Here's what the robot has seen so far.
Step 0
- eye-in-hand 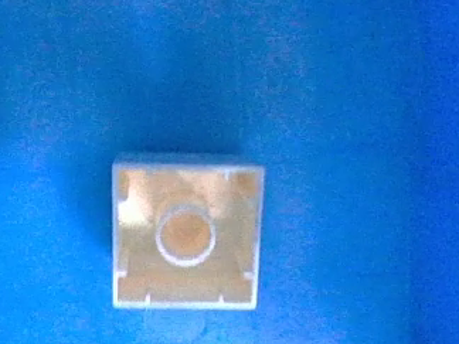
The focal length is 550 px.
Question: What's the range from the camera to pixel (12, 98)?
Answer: 13 cm

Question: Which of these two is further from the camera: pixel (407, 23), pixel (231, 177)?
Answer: pixel (407, 23)

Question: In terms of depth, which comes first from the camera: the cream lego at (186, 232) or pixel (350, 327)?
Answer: the cream lego at (186, 232)

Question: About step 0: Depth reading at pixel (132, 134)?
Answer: 13 cm

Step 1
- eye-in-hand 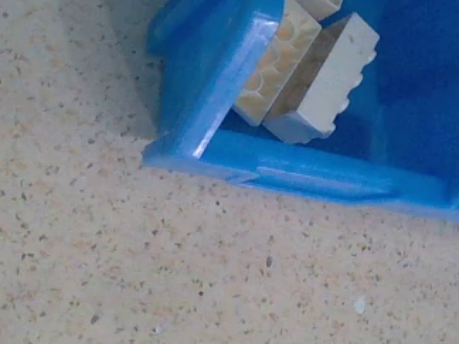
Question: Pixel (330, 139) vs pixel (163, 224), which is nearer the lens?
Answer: pixel (163, 224)

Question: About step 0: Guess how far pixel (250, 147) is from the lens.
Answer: 14 cm

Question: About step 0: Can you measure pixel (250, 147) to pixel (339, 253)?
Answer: 4 cm

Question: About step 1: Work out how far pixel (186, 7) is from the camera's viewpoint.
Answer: 22 cm

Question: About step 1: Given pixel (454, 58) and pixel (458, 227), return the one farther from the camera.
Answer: pixel (458, 227)

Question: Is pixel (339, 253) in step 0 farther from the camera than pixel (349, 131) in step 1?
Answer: no

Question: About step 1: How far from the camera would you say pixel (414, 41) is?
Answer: 30 cm

